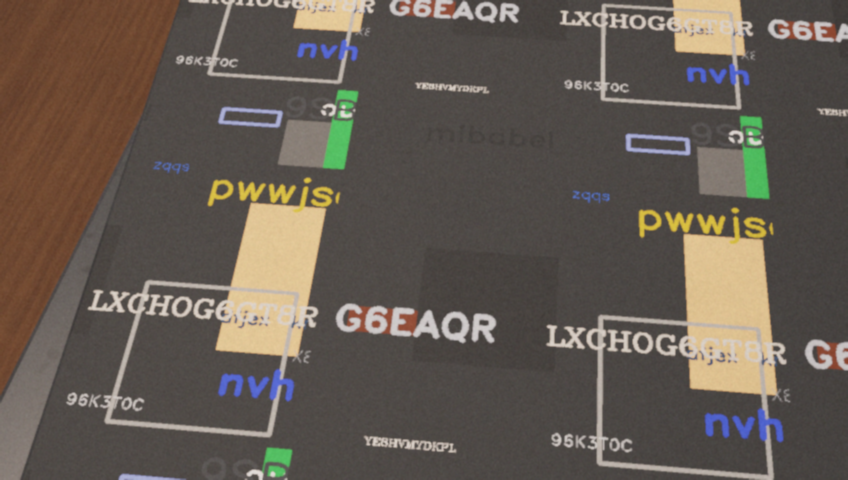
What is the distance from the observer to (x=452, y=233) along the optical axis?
0.215 meters

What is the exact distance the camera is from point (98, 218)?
0.297 m

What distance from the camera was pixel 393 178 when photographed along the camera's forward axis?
0.731 ft

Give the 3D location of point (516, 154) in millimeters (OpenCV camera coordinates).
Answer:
(18, -17, 226)

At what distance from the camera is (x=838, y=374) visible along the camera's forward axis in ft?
0.642

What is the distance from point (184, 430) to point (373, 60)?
0.296 feet

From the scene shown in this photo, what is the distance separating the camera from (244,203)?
0.720 feet

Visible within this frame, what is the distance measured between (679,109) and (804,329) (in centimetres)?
5.4

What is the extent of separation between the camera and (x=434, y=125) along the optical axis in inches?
9.09

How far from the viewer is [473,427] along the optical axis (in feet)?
0.625

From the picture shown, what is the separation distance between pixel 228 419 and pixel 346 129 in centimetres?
6.6

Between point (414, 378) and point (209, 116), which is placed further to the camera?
point (209, 116)

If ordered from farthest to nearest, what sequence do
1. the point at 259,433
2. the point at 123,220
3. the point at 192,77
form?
the point at 192,77
the point at 123,220
the point at 259,433

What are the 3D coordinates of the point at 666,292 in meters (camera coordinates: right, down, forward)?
(0.043, 0.009, 0.206)

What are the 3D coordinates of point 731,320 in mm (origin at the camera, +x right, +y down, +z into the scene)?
(53, 14, 203)

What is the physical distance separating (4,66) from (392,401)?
1.388m

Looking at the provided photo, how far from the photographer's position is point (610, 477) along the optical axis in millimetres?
185

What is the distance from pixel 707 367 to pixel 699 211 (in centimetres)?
3.4

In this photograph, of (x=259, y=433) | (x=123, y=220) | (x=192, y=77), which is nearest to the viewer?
(x=259, y=433)

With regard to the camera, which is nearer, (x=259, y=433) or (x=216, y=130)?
(x=259, y=433)

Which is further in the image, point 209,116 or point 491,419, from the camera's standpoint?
point 209,116

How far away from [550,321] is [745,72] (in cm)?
7.5

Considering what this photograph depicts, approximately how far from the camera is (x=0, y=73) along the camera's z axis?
145.0 centimetres
